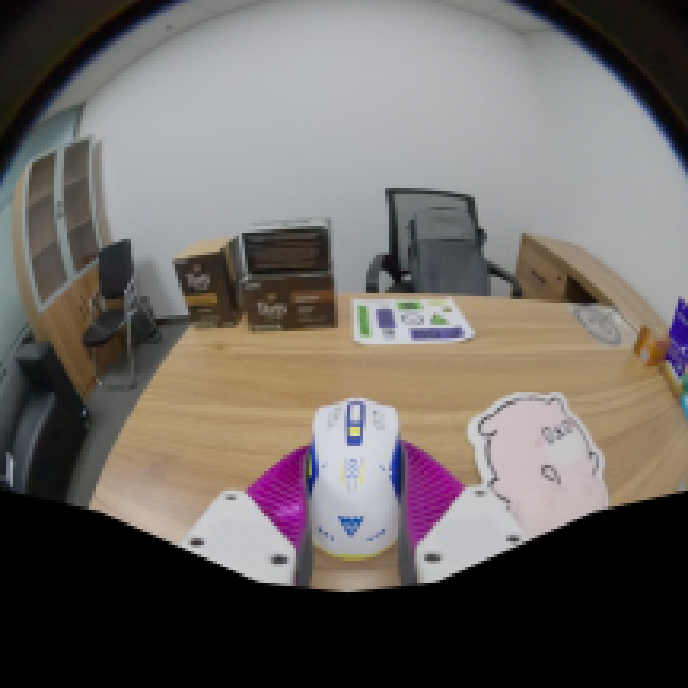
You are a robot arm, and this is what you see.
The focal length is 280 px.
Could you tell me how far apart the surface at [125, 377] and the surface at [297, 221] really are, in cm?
About 191.2 centimeters.
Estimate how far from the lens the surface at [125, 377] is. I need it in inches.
Approximately 60.0 inches.
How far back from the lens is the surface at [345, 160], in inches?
Estimated at 52.2 inches.
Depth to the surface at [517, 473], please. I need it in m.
About 0.233 meters from the camera.
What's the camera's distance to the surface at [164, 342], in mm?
Looks like 1849 millimeters.
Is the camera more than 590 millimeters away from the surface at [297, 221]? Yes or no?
No
